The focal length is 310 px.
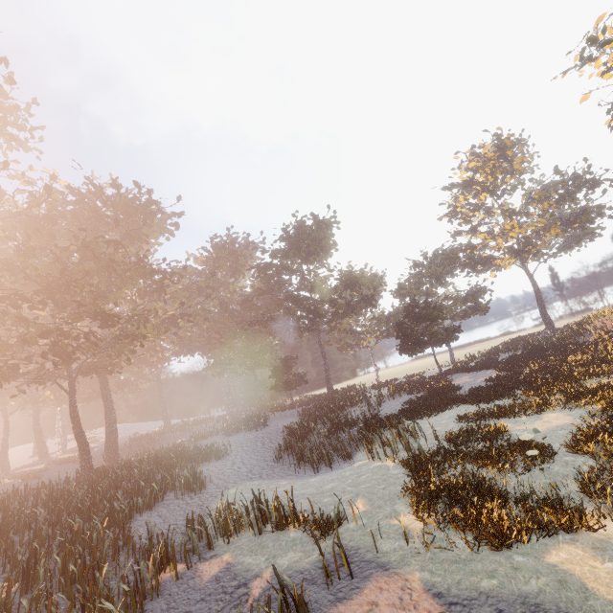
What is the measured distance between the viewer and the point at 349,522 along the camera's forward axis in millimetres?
10180

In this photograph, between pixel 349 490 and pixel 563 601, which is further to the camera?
pixel 349 490

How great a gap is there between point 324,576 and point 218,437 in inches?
1335

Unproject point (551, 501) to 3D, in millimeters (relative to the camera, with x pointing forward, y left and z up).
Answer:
(7715, -6160, -4906)

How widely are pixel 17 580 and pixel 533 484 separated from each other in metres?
17.6

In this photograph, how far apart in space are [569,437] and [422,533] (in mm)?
7965

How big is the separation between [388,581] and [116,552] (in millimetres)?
11197

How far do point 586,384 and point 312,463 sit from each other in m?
16.4

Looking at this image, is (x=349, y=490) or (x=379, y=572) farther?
(x=349, y=490)

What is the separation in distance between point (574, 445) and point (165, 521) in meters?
17.4

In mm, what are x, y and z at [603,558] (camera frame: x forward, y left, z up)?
(6184, -6000, -5092)

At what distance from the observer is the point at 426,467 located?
39.7ft

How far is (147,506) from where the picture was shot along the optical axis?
1667cm

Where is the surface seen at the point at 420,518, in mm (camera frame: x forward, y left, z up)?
(9023, -3370, -6246)

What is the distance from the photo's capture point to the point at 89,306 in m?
28.0

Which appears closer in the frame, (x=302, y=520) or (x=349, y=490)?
(x=302, y=520)

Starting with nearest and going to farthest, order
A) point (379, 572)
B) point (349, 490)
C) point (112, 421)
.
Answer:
point (379, 572), point (349, 490), point (112, 421)

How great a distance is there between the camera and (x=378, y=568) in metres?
7.68

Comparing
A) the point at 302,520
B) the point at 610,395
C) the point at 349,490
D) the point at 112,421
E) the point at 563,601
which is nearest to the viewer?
the point at 563,601

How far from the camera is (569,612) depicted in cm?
530

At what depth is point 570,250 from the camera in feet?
163

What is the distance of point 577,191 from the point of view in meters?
45.3

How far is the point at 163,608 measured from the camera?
335 inches
